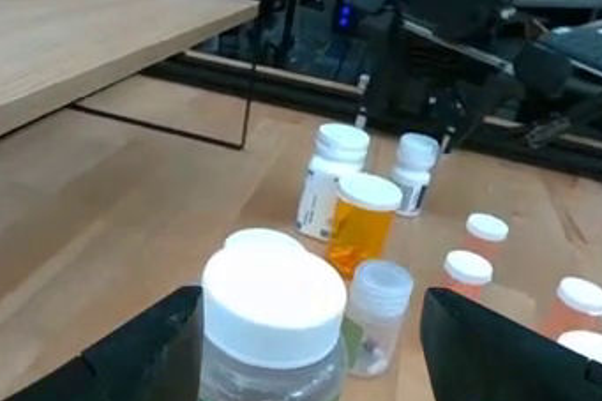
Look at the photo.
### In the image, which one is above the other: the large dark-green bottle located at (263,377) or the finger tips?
the finger tips

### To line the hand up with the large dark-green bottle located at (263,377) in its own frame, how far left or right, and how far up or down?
left 0.9 centimetres / down 5.4 centimetres

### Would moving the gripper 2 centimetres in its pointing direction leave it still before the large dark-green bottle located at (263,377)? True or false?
true

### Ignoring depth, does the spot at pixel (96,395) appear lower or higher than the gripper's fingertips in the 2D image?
lower

